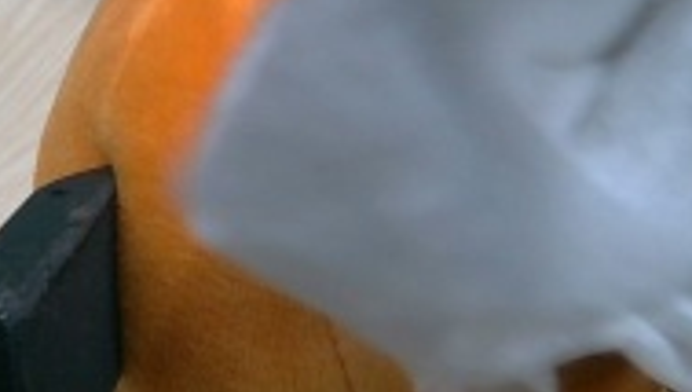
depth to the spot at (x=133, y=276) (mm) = 86
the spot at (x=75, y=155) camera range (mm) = 92
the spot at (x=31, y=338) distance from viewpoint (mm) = 65
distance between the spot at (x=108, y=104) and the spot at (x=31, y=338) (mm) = 31
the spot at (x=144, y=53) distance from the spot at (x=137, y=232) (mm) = 19
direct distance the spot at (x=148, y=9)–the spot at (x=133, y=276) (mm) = 29
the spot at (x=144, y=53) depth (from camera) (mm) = 84
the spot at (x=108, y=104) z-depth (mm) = 87
